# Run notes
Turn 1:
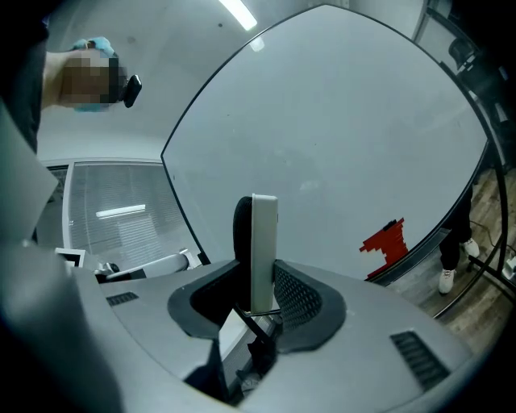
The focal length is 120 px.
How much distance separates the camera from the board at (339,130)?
19.9 cm.
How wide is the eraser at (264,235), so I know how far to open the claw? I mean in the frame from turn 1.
2.2 cm.
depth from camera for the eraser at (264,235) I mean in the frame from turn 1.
10.3 cm.
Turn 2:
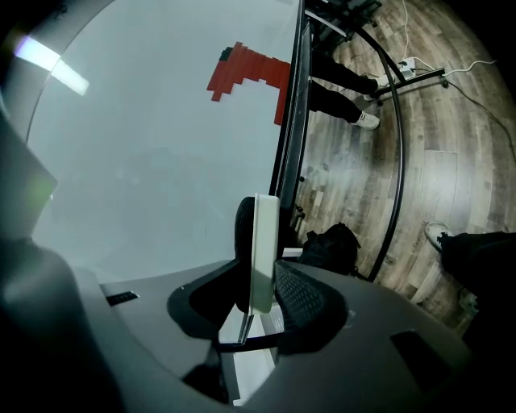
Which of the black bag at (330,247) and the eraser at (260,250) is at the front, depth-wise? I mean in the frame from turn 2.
The eraser.
